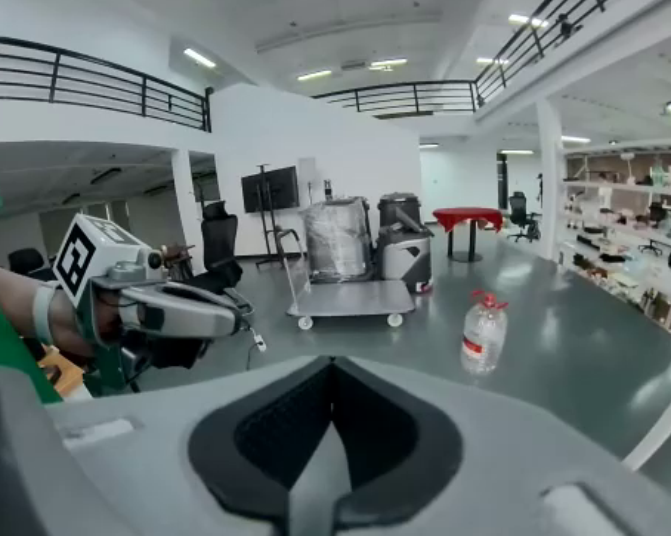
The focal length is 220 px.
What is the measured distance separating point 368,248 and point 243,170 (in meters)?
3.107

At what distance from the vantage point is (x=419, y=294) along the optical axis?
7.814 ft

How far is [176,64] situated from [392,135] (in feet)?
20.730

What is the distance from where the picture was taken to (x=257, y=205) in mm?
3841

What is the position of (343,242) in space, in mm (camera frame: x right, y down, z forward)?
(89, -270, 2417)

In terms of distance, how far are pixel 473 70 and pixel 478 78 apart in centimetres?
278.1

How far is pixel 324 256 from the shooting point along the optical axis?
2.494 m

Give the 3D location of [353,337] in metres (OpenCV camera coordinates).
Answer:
(0.152, 0.575, 1.828)

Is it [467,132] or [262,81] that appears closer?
[467,132]

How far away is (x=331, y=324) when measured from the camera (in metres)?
2.060

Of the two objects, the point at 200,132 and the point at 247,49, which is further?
the point at 247,49

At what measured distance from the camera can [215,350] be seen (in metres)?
1.791

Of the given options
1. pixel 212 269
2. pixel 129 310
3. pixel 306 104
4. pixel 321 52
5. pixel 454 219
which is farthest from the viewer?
pixel 321 52

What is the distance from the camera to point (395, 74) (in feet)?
20.413

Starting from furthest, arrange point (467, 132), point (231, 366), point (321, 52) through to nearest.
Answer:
point (321, 52) → point (467, 132) → point (231, 366)

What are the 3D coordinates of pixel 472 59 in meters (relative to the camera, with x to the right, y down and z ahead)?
(4.533, -6.702, 4.845)

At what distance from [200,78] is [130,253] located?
8.428 meters

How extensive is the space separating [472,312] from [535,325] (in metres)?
0.935

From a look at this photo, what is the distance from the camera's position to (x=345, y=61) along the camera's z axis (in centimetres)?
586.9

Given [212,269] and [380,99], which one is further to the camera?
[380,99]

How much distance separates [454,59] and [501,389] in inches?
311.13

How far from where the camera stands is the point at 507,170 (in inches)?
258.01

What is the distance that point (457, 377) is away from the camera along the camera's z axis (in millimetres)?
1264
